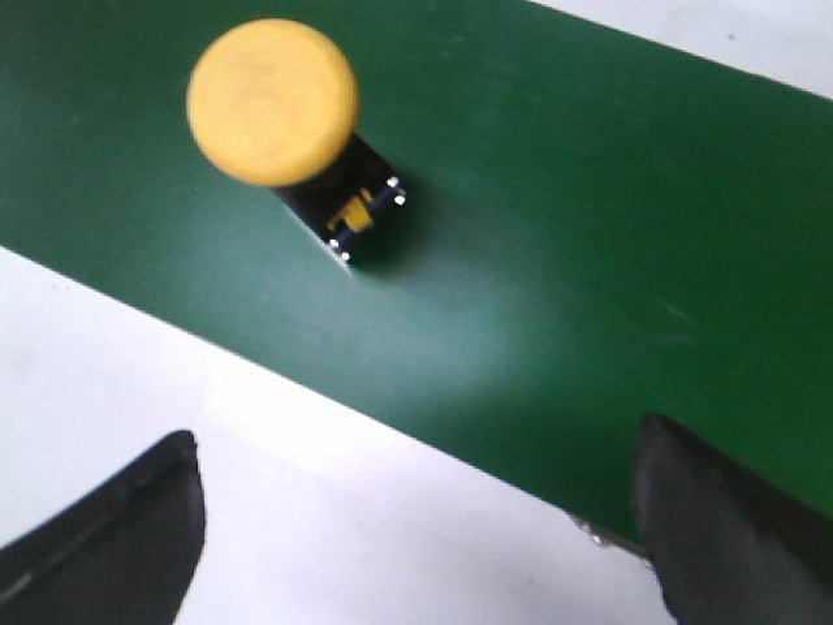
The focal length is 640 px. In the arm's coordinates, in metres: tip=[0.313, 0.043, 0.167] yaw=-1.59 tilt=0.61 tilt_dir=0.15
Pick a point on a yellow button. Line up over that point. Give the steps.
Yellow button: at (273, 90)
Where the gripper would land: (455, 463)
Gap right in the image: about -0.031 m
Gap up in the image: about 0.081 m
Image right, in the arm's axes = (cos(yaw), sin(yaw)) = (cos(-1.59), sin(-1.59)) = (-0.019, -1.000)
Image up, in the arm's axes = (-sin(yaw), cos(yaw)) = (1.000, -0.019)
Move = gap right * image right + gap up * image up = -0.031 * (-0.019, -1.000) + 0.081 * (1.000, -0.019) = (0.082, 0.029) m
Goal = tip + move = (0.313, 0.043) + (0.082, 0.029) = (0.395, 0.072) m
Length of the move = sqrt(0.082^2 + 0.029^2) = 0.087 m
Lined up before moving (within 0.02 m)? 0.087 >= 0.02, so no
